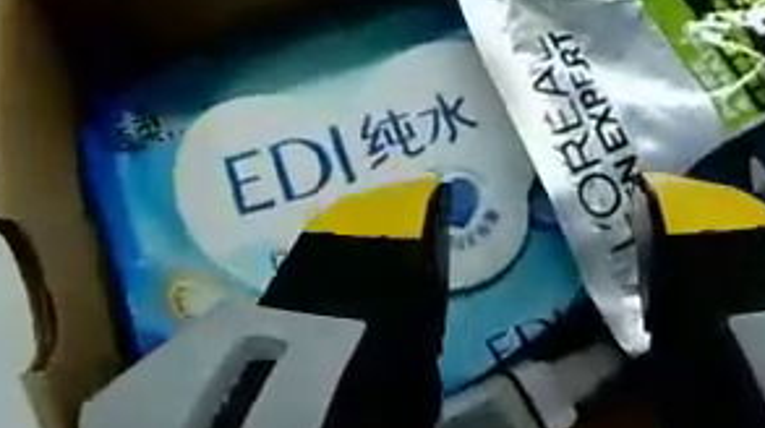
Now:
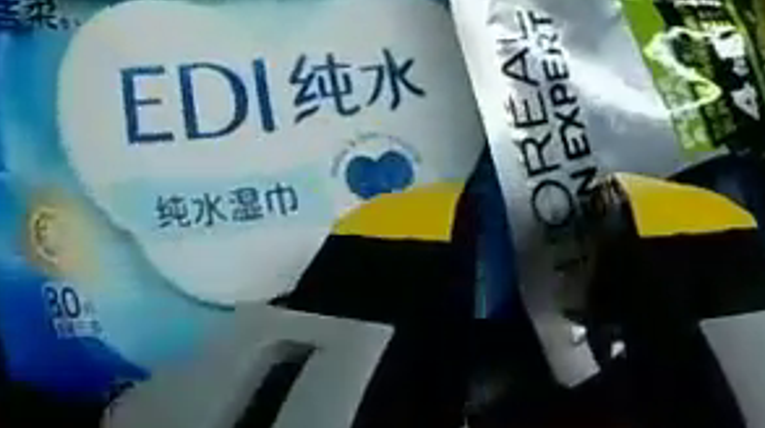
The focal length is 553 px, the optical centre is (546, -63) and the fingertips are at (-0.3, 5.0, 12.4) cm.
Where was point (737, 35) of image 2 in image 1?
out of view
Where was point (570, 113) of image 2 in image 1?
[603, 112]
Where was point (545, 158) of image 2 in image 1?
[585, 155]
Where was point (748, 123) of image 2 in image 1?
out of view
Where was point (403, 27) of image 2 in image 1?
[450, 72]
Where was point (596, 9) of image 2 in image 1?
[618, 14]
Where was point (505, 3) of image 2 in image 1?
[525, 32]
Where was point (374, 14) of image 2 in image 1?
[423, 67]
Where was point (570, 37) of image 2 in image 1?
[592, 47]
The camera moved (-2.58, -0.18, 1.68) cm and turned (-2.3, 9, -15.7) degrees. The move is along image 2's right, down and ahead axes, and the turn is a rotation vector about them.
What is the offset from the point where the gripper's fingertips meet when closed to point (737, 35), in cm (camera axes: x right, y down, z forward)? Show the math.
Same point in image 1: out of view, so can't triangulate
Depth by eye ≈ 20.4 cm
Right of the camera ≈ 7.5 cm
Down from the camera ≈ 3.8 cm
Offset = (right, down, depth) - fingertips = (7.5, 3.8, 20.4) - (-0.3, 5.0, 12.4) = (7.8, -1.2, 8.0) cm
If I closed now, would that point be between the fingertips? no
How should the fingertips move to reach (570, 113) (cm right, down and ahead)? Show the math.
Same point in image 1: (603, 112)
Lens distortion: small
Without the rotation = (603, 112) rotated by (2.3, -9, 15.7) degrees = (471, 86)
Shift in x = 471 - 570 = -99 px
Pixels from centre = 471 - 546 = -75 px
Depth = (focal length · move right - pixels from centre · move ahead) / shift = (553 · (-2.58) - (-75) · 1.68) / (-99) = (-1426.74 - (-126)) / (-99) = -1300.74 / (-99) = 13.1 cm
Right of the camera = (x - centre x) · depth / focal length = (570 - 546) · 13.1 / 553 = 0.6 cm
Down from the camera = (y - centre y) · depth / focal length = (113 - (-63)) · 13.1 / 553 = 4.2 cm
Offset = (right, down, depth) - fingertips = (0.6, 4.2, 13.1) - (-0.3, 5.0, 12.4) = (0.9, -0.8, 0.7) cm
If I closed now, would that point be between the fingertips? maybe
